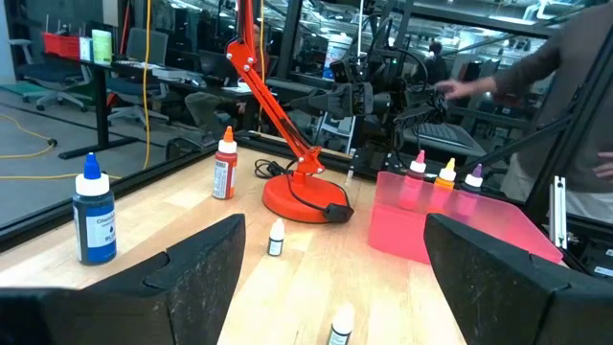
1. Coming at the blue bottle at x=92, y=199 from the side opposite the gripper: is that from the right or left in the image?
left
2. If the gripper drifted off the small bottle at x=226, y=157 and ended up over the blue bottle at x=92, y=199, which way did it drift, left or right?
left
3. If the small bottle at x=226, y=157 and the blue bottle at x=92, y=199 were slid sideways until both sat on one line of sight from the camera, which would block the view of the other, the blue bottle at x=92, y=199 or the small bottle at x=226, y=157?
the blue bottle
